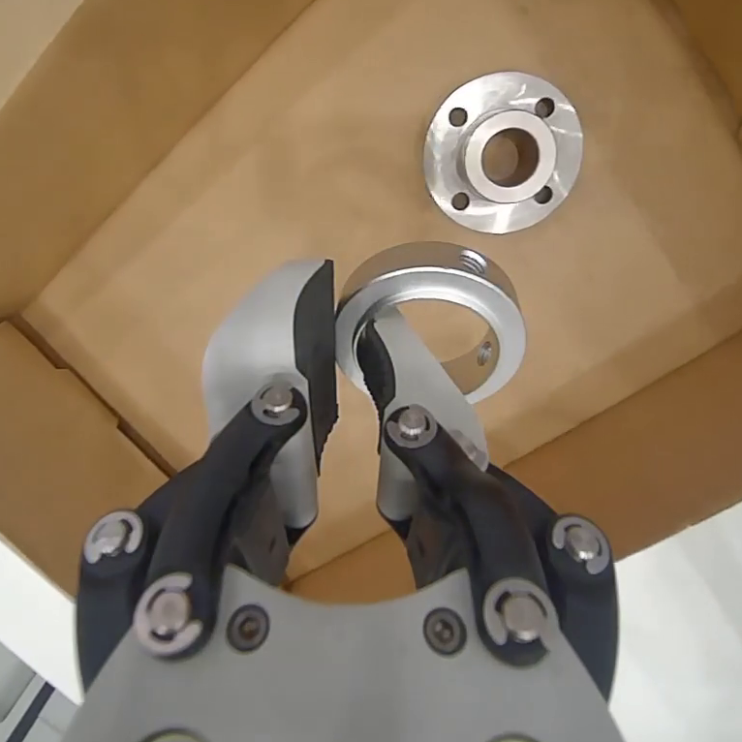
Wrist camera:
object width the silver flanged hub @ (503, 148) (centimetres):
5.6
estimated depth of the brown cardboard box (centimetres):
14.3
